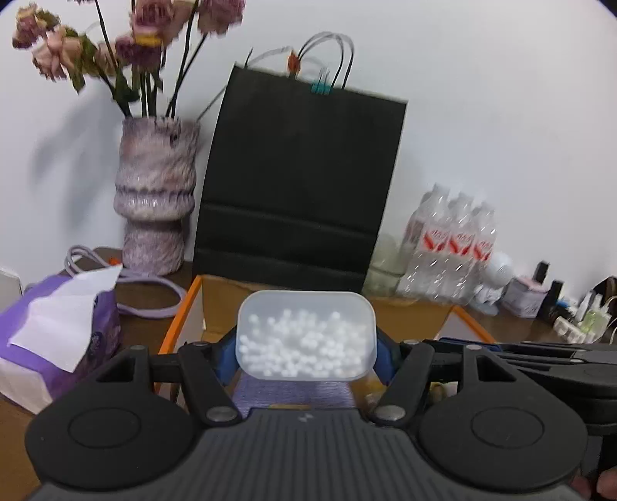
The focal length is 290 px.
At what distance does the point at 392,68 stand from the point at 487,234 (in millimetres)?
370

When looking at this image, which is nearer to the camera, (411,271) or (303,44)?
(303,44)

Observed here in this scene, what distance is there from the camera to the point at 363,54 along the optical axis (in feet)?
1.338

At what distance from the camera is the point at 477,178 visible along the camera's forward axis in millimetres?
505

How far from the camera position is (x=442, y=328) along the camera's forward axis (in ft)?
1.183

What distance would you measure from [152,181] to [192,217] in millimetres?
124

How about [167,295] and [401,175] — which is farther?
[401,175]

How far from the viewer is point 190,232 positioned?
0.463 m

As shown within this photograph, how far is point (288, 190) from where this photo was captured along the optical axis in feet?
1.239

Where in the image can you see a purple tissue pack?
[58,328]

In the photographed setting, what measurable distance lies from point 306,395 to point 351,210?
10.15 inches

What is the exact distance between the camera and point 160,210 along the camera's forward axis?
35.8cm

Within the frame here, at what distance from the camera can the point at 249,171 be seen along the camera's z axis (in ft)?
1.188

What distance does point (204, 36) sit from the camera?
0.257 metres

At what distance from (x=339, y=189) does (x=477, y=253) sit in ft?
1.084

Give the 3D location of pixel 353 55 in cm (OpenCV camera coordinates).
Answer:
(8.1, -35.7, 40.8)

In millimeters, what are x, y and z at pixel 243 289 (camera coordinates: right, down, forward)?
(-69, 32, 301)

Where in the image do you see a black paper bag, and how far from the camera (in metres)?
(297, 185), 0.377 metres

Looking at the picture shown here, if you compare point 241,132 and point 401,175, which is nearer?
point 241,132

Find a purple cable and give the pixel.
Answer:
(153,314)
